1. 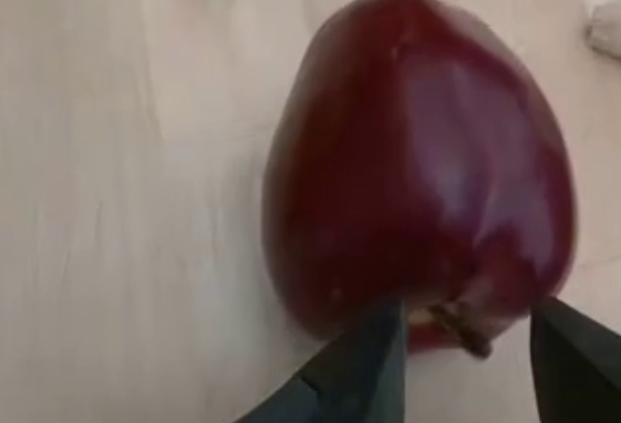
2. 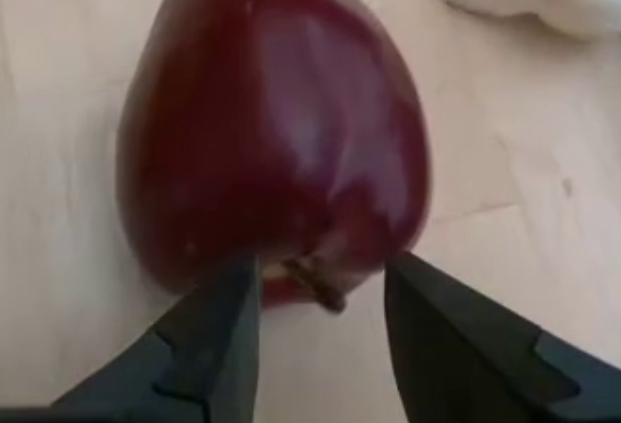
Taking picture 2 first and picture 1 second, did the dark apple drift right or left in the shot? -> right
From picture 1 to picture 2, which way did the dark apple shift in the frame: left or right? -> left
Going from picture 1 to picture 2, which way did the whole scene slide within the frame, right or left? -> left
